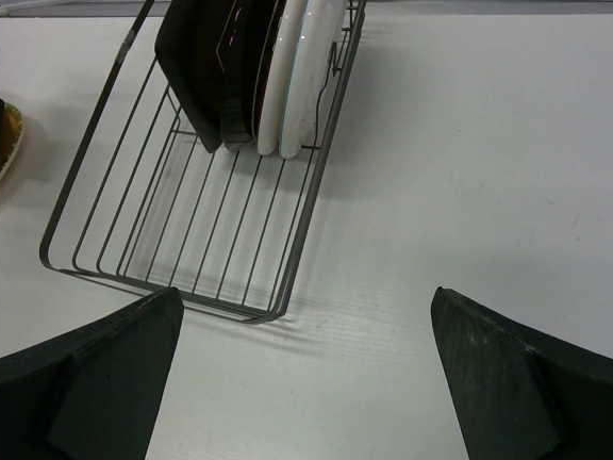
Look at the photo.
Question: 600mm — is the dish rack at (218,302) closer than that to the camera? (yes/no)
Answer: Yes

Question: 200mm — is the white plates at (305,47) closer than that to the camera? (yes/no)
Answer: No

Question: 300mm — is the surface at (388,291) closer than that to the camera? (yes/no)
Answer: No

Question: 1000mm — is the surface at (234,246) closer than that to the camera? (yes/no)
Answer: Yes

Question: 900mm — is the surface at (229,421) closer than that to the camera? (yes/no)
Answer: Yes

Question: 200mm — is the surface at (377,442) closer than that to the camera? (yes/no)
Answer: No

